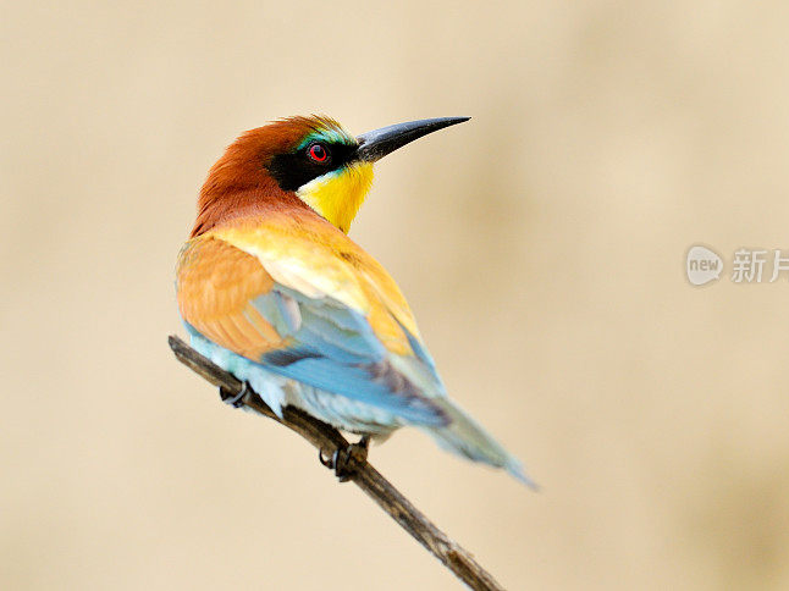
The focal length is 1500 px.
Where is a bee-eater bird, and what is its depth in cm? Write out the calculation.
Location: (313, 288)
Edge pixels: (236, 142), (529, 482)
Size in pixels = √((529 − 236)² + (482 − 142)²) = 449 px
Real size ≈ 19.9 cm
Distance from the camera = focal length × real size ÷ size in pixels = 1500 × 19.9 ÷ 449 = 66.5 cm
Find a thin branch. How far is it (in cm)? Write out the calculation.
Location: (353, 468)
Edge pixels: (170, 336), (502, 587)
Size in pixels = √((502 − 170)² + (587 − 336)²) = 416 px
Real size ≈ 15.1 cm
Distance from the camera = focal length × real size ÷ size in pixels = 1500 × 15.1 ÷ 416 = 54.4 cm
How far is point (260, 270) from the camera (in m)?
0.677
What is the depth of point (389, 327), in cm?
63.2
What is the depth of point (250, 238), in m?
0.693
